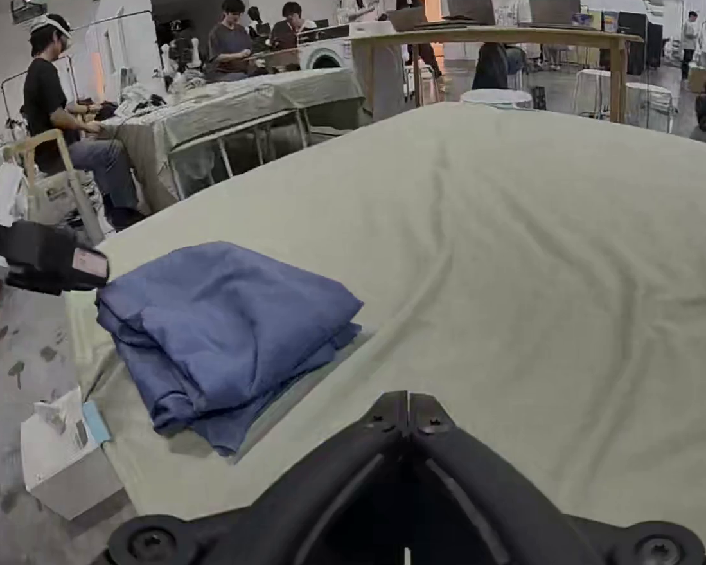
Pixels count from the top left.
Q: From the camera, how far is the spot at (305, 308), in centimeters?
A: 27.9cm
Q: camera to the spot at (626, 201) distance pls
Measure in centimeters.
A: 42.0cm
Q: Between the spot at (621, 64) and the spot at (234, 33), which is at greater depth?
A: the spot at (234, 33)
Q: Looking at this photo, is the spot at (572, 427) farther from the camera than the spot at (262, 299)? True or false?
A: false
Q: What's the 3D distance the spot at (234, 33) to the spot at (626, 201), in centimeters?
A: 368.5cm
